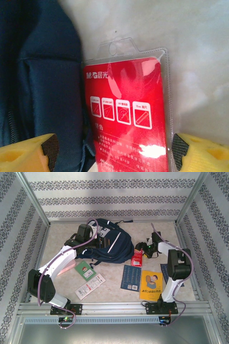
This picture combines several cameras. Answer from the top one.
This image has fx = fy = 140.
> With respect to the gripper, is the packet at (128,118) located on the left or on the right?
right
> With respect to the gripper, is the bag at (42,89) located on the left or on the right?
left
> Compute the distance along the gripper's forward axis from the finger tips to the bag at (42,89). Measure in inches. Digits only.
0.8
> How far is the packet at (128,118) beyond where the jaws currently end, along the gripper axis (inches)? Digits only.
0.7
